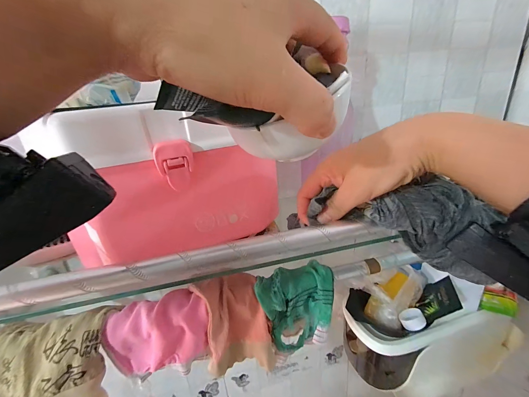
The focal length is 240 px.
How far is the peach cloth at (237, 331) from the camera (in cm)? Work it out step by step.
Endpoints: (243, 272), (267, 371)
True size ≈ 12.4 cm
Apparent size = √((267 − 243)² + (371 − 272)²) = 102 px
Depth = focal length × true size / apparent size = 240 × 12.4 / 102 = 29.2 cm
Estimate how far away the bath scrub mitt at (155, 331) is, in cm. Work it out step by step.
Endpoints: (103, 346), (208, 315)
True size ≈ 12.8 cm
Apparent size = √((208 − 103)² + (346 − 315)²) = 109 px
Depth = focal length × true size / apparent size = 240 × 12.8 / 109 = 28.2 cm
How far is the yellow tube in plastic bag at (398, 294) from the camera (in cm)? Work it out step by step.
Endpoints: (408, 266), (374, 322)
True size ≈ 11.1 cm
Apparent size = √((408 − 374)² + (322 − 266)²) = 66 px
Depth = focal length × true size / apparent size = 240 × 11.1 / 66 = 40.4 cm
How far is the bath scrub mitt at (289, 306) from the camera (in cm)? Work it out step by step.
Endpoints: (292, 268), (292, 353)
True size ≈ 10.9 cm
Apparent size = 353 − 268 = 85 px
Depth = focal length × true size / apparent size = 240 × 10.9 / 85 = 30.8 cm
